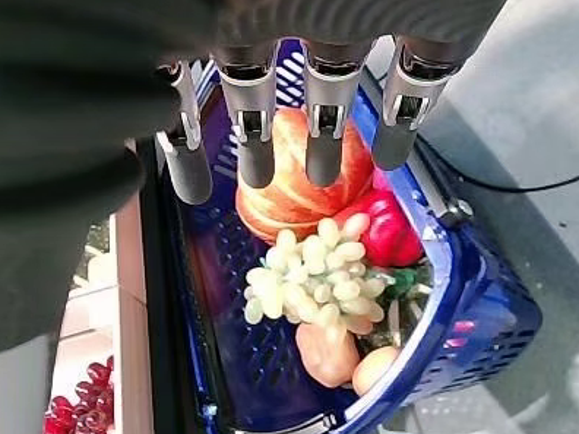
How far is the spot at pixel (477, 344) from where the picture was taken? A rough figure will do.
40 centimeters

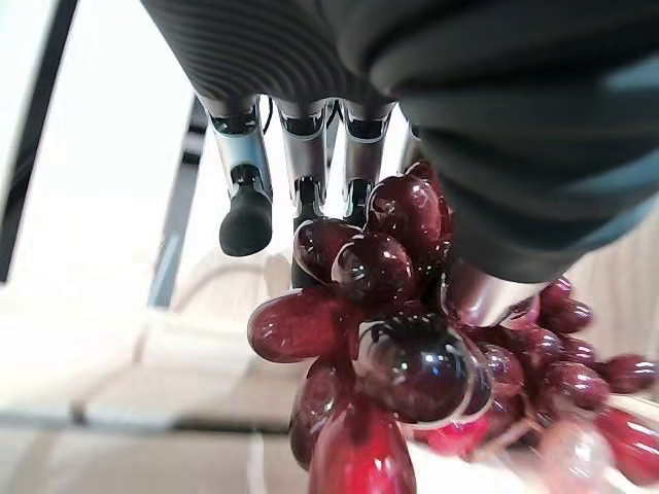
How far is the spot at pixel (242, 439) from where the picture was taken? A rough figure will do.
12 centimeters

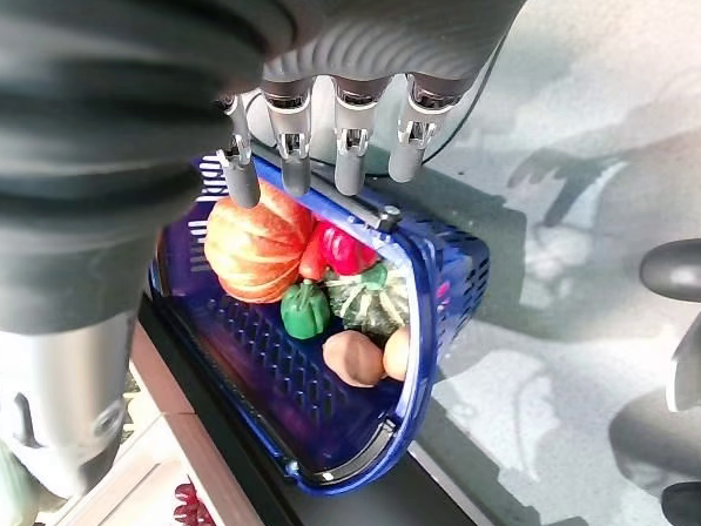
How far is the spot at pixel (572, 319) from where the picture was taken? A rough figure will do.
56 centimeters

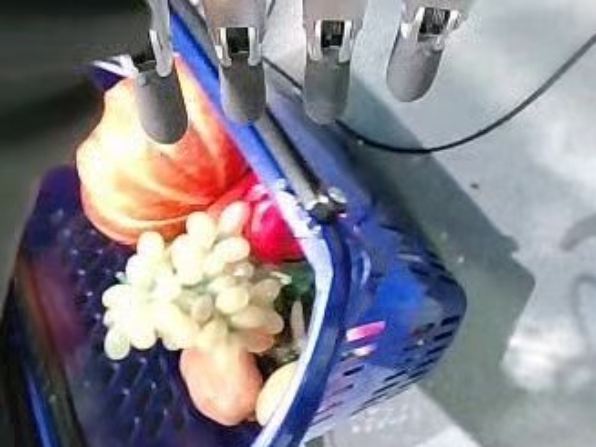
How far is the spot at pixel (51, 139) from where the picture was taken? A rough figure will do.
6 centimeters

